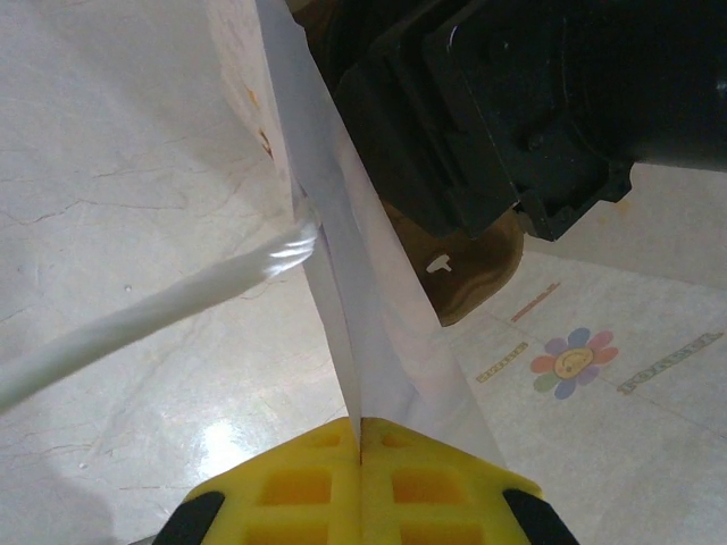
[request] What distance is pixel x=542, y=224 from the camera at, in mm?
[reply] around 113 mm
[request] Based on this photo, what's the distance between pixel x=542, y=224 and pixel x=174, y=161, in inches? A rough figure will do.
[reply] around 10 in
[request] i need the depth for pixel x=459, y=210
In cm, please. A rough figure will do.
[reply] around 13 cm
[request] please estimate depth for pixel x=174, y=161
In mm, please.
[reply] around 286 mm
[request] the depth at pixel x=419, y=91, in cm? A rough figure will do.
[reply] around 10 cm
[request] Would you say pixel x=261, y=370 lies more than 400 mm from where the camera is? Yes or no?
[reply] no
